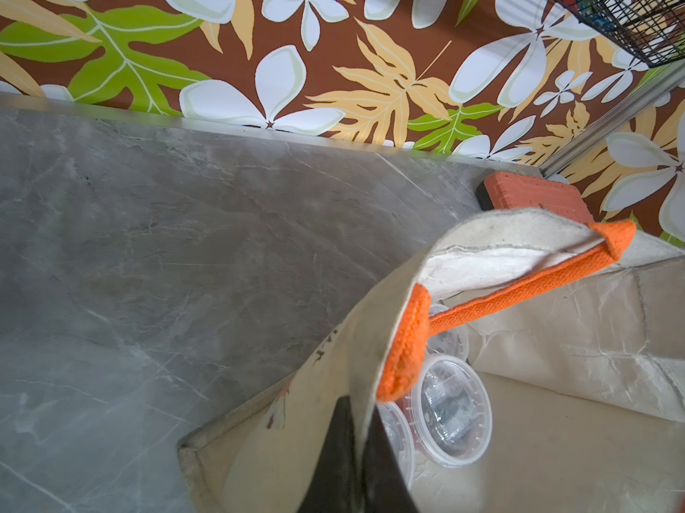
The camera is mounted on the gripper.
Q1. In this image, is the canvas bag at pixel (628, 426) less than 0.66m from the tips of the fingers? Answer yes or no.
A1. Yes.

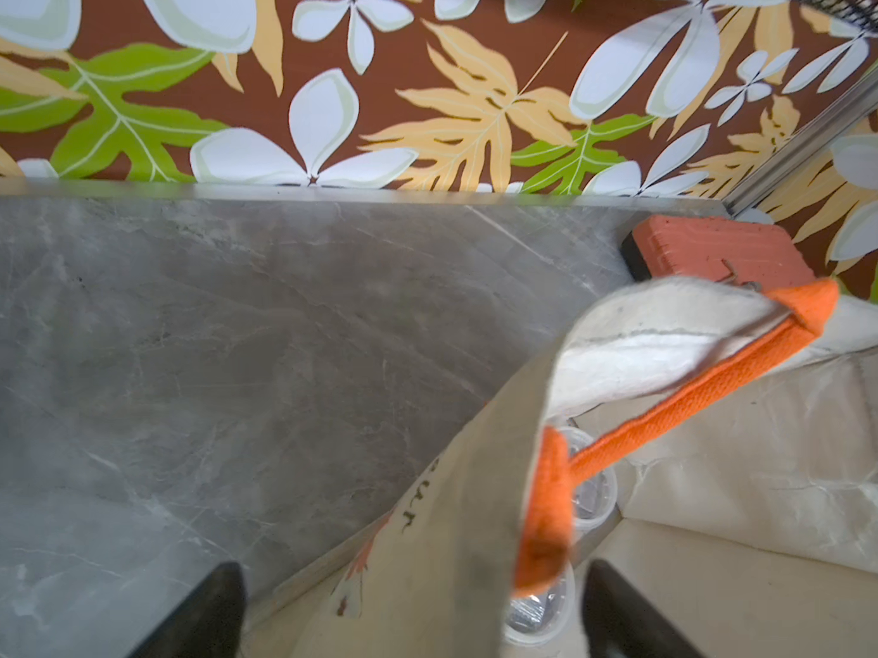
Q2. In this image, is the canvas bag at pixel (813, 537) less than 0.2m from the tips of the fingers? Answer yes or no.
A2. No.

